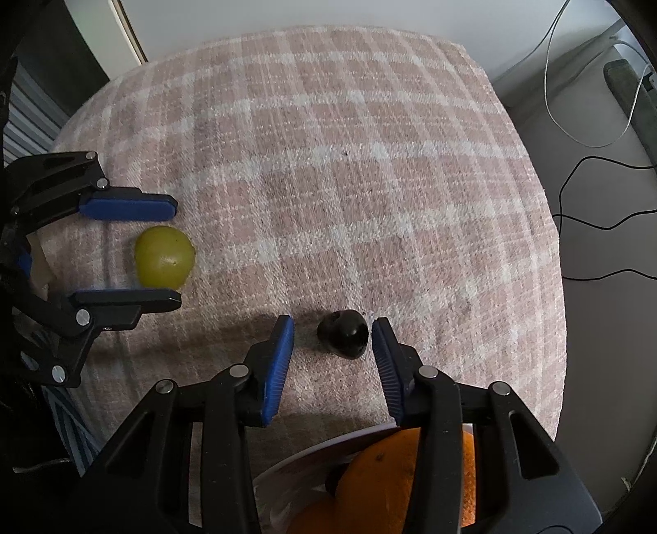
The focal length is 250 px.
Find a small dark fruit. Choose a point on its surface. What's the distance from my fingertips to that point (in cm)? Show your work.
Where the fingertips would meet: at (332, 329), depth ≈ 12.9 cm
Small dark fruit: at (343, 334), depth ≈ 11.3 cm
Ahead = object depth - fingertip depth = 11.3 - 12.9 = -1.6 cm
Right of the fingertips ≈ 0.5 cm
Down from the fingertips ≈ -0.2 cm
Distance = √(ahead² + right² + down²) = √((-1.6)² + 0.5² + (-0.2)²) = 1.7 cm
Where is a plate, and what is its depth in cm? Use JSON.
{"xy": [296, 459], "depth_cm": 8.6}
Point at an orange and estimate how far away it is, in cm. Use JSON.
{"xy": [381, 472], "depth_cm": 6.9}
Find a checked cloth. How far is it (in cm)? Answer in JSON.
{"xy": [349, 164], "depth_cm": 14.1}
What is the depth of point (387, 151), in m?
0.147
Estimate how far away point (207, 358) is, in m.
0.116
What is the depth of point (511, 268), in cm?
15.3
